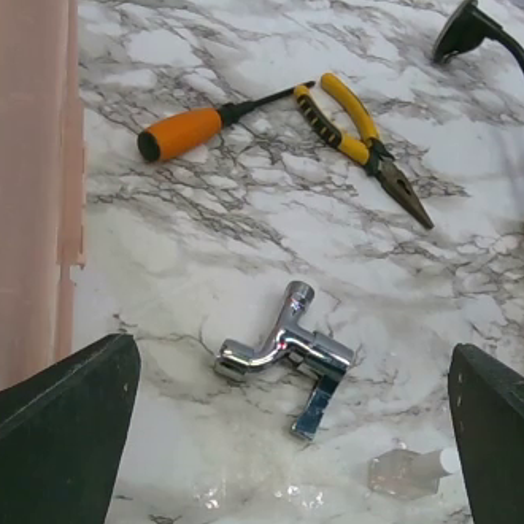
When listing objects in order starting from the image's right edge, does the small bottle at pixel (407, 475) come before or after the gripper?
before
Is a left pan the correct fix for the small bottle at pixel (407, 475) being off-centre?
no
